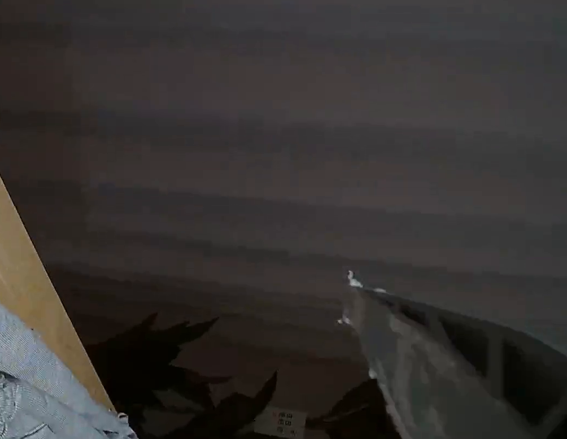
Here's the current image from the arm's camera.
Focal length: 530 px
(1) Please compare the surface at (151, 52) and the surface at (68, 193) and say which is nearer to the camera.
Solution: The surface at (151, 52)
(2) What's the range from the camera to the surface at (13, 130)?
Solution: Approximately 40.0 inches
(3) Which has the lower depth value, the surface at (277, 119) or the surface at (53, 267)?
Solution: The surface at (277, 119)
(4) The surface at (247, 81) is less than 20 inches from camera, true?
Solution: No
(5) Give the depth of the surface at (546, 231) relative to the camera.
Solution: Approximately 45.3 inches
